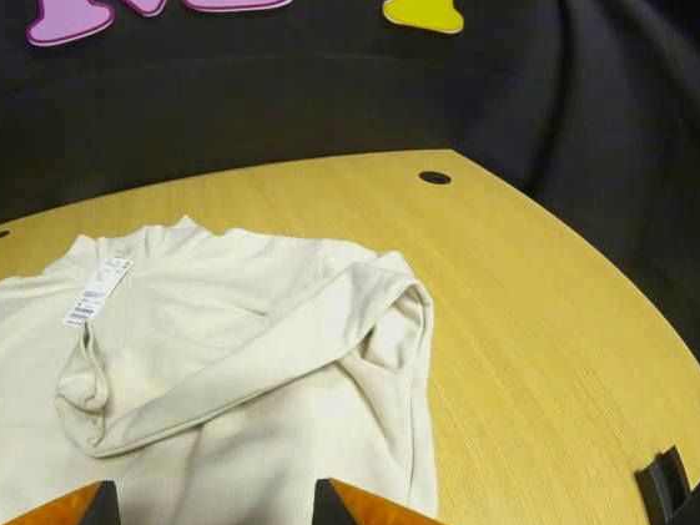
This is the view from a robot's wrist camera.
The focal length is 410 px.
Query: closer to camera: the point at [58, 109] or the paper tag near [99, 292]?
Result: paper tag near [99, 292]
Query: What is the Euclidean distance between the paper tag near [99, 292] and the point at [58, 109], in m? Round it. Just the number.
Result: 0.34
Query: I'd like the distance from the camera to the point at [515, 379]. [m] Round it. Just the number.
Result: 0.33
